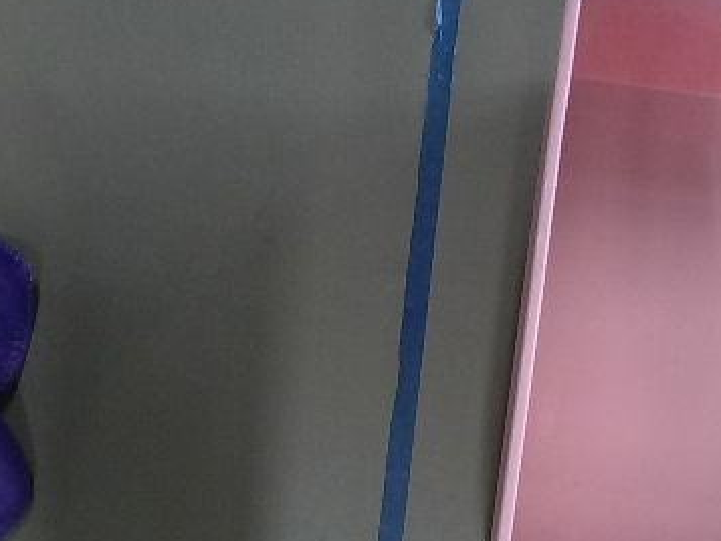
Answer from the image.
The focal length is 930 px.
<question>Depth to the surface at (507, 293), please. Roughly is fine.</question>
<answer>about 38 centimeters</answer>
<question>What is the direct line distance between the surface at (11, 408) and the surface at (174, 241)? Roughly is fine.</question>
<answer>about 9 centimeters</answer>
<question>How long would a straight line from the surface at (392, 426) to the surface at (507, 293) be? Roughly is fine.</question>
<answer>about 7 centimeters</answer>
